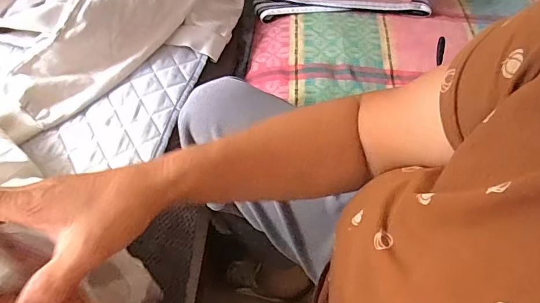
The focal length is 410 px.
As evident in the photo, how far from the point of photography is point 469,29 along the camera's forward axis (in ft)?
2.31

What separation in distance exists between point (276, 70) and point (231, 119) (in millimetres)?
204

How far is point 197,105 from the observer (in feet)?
1.70

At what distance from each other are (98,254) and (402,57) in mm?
566

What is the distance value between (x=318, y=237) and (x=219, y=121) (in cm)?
18.5

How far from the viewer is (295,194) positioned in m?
0.39

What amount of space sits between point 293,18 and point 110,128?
36.5 centimetres

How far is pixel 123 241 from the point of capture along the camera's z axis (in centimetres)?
29.3

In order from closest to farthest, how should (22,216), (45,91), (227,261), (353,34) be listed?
(22,216), (45,91), (353,34), (227,261)

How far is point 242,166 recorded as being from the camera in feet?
1.15

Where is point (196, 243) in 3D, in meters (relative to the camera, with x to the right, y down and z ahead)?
(-0.090, 0.111, 0.525)

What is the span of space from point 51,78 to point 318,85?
0.39 metres

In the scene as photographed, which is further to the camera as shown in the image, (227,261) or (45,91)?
(227,261)

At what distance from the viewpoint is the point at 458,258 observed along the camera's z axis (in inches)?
9.92

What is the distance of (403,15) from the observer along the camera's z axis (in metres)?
0.71

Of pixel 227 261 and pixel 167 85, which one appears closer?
pixel 167 85

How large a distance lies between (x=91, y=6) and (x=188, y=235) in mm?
342

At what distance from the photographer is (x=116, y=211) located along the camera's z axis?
0.956ft

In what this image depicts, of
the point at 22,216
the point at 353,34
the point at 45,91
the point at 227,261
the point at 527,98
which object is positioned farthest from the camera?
the point at 227,261

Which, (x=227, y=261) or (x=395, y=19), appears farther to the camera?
(x=227, y=261)

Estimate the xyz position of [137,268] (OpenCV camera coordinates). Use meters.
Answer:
(-0.126, 0.110, 0.413)

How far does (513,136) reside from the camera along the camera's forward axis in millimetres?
216

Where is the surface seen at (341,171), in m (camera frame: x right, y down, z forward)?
(0.070, 0.018, 0.395)
